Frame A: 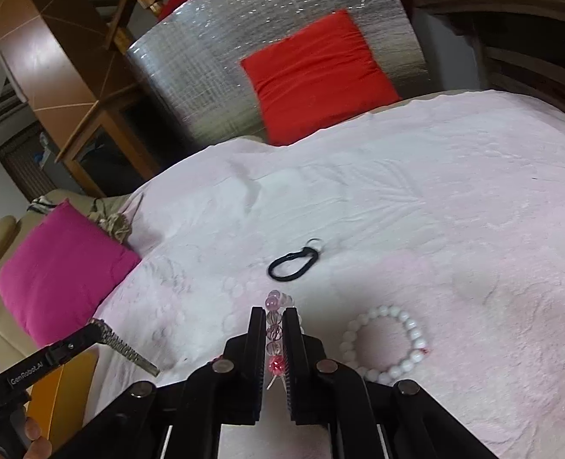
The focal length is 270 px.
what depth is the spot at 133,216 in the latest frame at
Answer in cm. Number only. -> 66.7
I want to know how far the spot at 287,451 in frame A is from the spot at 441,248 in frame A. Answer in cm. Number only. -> 21.1
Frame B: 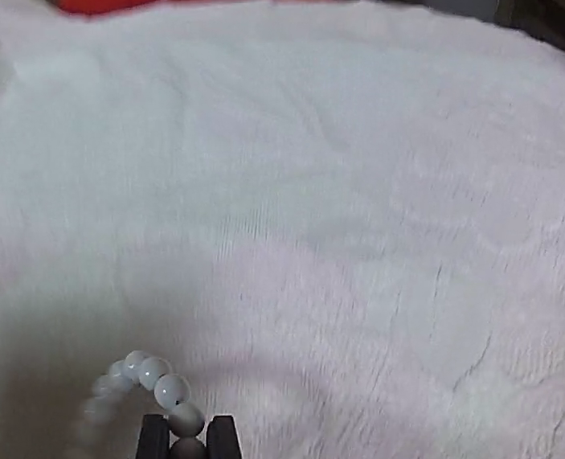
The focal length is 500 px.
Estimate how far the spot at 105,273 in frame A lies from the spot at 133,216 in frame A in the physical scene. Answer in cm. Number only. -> 20.0
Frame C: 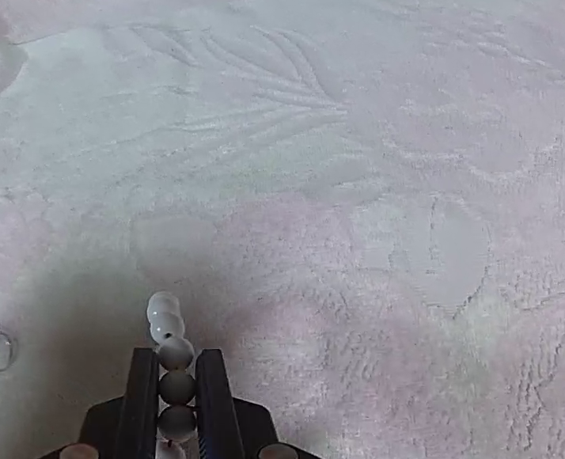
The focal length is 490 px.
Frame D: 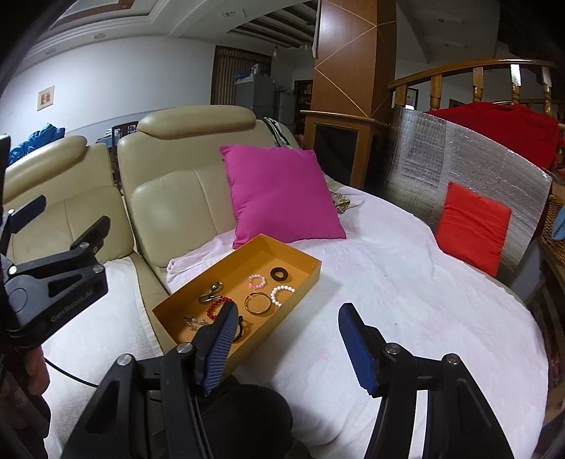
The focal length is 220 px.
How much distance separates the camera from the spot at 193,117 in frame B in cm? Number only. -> 30.2
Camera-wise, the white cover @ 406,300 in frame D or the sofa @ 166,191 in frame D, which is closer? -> white cover
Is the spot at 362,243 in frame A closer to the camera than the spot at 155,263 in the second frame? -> no
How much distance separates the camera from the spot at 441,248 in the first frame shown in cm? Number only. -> 20.8
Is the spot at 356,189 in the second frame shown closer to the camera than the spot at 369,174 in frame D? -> yes
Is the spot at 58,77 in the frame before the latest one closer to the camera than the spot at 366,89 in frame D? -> yes
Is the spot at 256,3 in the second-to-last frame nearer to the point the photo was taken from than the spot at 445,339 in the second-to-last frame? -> no
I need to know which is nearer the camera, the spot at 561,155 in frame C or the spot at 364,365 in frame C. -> spot at 364,365 in frame C
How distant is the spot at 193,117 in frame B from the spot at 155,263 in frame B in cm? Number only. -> 13.1
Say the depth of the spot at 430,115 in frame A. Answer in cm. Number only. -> 39.9
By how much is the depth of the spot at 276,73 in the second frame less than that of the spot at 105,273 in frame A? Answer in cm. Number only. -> 17.2
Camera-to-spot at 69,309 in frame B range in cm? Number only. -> 18.5
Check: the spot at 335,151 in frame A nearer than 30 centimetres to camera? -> no
